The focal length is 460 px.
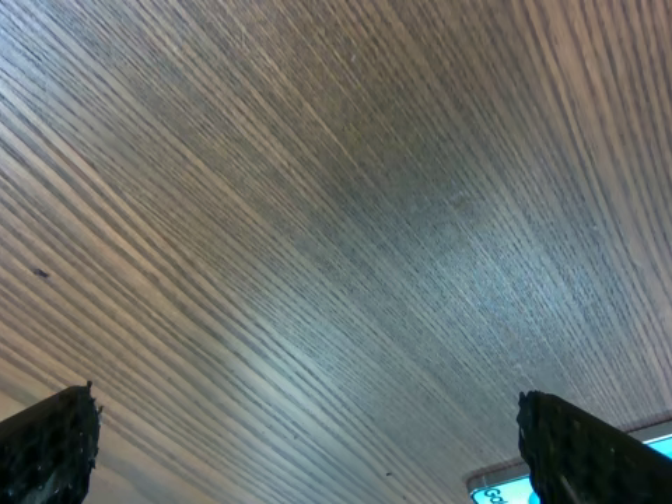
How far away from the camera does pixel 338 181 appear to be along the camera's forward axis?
0.14 metres

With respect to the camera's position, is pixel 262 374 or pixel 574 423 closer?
pixel 574 423

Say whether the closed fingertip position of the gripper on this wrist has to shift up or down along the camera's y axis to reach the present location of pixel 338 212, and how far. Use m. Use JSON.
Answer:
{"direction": "up", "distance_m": 0.047}

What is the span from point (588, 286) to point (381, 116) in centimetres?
10.5

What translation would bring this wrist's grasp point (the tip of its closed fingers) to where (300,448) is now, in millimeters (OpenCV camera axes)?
(-13, 65, 133)

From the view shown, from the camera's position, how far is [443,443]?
0.23 meters

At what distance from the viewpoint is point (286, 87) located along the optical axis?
124mm

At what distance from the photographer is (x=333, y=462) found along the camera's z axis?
23.7cm

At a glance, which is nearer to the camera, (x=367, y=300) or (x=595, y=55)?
(x=595, y=55)

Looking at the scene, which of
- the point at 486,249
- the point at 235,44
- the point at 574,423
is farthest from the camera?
the point at 486,249

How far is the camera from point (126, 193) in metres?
0.14

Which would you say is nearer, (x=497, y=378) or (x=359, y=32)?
(x=359, y=32)

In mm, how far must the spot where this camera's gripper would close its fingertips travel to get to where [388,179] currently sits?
77

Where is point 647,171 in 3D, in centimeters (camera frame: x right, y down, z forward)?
(9.8, -2.5, 14.6)

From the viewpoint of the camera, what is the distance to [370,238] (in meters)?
0.15

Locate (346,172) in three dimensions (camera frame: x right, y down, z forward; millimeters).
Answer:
(3, -24, 140)

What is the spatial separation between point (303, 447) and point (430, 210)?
0.14 m

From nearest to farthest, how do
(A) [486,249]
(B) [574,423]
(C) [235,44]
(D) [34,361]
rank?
(B) [574,423] → (C) [235,44] → (A) [486,249] → (D) [34,361]

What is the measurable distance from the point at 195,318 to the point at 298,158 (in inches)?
3.04

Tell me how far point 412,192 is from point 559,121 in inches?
1.83

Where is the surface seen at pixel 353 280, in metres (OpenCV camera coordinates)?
(0.006, 0.010, 0.165)

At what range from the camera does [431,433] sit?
0.738ft

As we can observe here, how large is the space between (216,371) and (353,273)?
76mm

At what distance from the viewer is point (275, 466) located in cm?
23.7

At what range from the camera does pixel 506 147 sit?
13.8 cm

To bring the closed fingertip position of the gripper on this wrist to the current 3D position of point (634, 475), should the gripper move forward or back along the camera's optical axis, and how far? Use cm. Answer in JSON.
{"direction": "back", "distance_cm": 2.7}

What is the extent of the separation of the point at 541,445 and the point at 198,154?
0.12m
